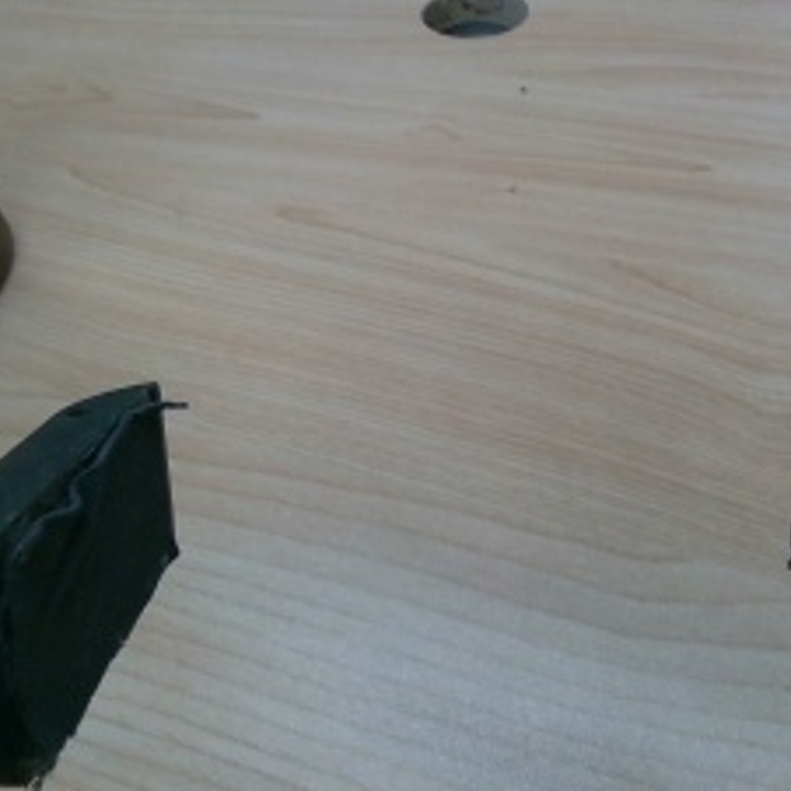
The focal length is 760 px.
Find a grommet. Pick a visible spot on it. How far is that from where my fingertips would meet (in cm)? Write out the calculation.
Where the fingertips would meet: at (475, 414), depth ~ 11.2 cm
Grommet: at (474, 12), depth ~ 35.4 cm
Forward = object depth - fingertip depth = 35.4 - 11.2 = 24.2 cm
Right of the fingertips ~ 1.9 cm
Down from the fingertips ~ -17.4 cm
Total distance = sqrt(forward**2 + right**2 + down**2) = sqrt(24.2**2 + 1.9**2 + (-17.4)**2) = 29.9 cm
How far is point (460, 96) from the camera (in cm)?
30.9
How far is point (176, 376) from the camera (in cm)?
22.2
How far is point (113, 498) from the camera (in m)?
0.08
